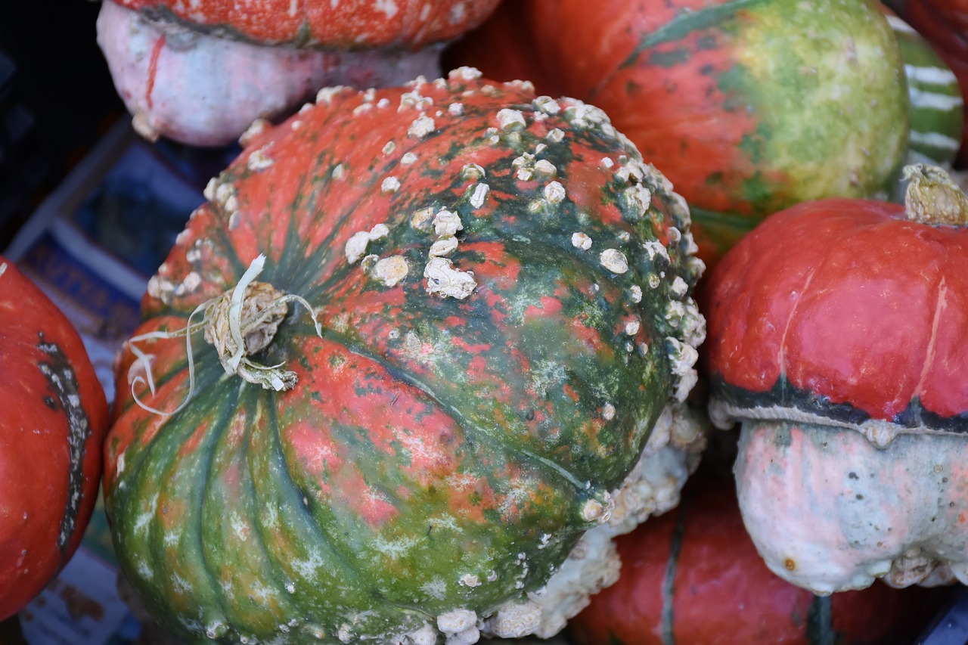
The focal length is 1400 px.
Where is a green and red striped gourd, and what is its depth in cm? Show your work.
Location: (404, 373)
Endpoints: (148, 606), (637, 155)
Apparent size = sqrt((637 - 148)**2 + (606 - 155)**2) = 665 px
True size ~ 21.0 cm
Distance = focal length * true size / apparent size = 1400 * 21.0 / 665 = 44.2 cm
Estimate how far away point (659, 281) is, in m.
0.457
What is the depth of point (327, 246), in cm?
46.2
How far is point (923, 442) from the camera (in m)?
0.442
